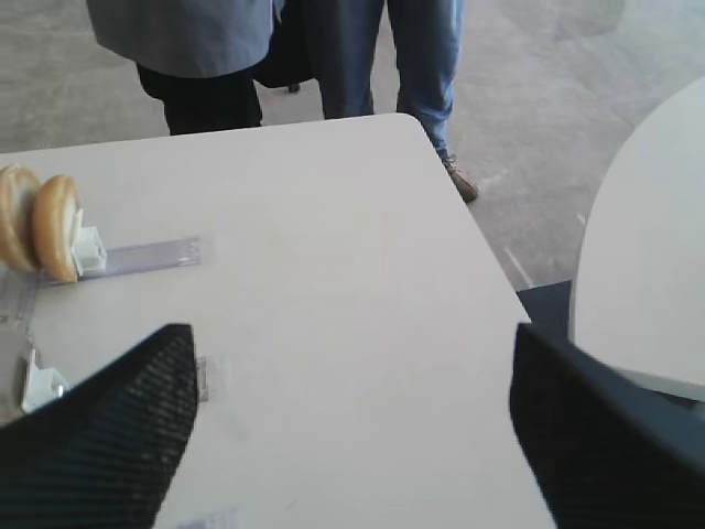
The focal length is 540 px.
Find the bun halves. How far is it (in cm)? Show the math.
Location: (39, 227)
Edge pixels: (57, 175), (57, 280)
Apparent size = 280 - 175 = 105 px
Physical size ≈ 9.2 cm
Depth = focal length * physical size / apparent size = 540 * 9.2 / 105 = 47.3 cm
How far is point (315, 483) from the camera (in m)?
0.39
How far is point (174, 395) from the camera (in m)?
0.11
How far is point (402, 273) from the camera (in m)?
0.53
